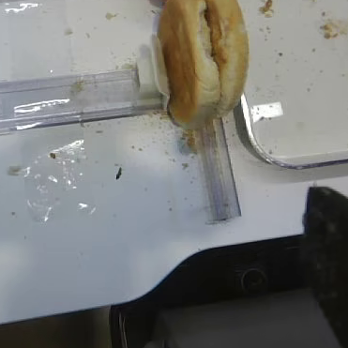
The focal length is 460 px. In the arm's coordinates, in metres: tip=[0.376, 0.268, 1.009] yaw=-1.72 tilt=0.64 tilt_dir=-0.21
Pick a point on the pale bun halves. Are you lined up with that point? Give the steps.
Pale bun halves: pixel (204, 61)
Going straight down, the gripper lands at: (124, 232)
Offset right in the image ≈ 0.042 m
Offset up in the image ≈ 0.092 m
Image right, in the arm's axes = (cos(yaw), sin(yaw)) = (cos(-1.72), sin(-1.72)) = (-0.149, -0.989)
Image up, in the arm's axes = (-sin(yaw), cos(yaw)) = (0.989, -0.149)
Move = offset right · image right + offset up · image up = 0.042 · (-0.149, -0.989) + 0.092 · (0.989, -0.149) = (0.085, -0.055) m
New position = tip + move = (0.376, 0.268) + (0.085, -0.055) = (0.461, 0.213) m
Length of the move = √(0.085² + (-0.055)²) = 0.101 m
Lined up (within 0.02 m)? 0.101 ≥ 0.02, so no
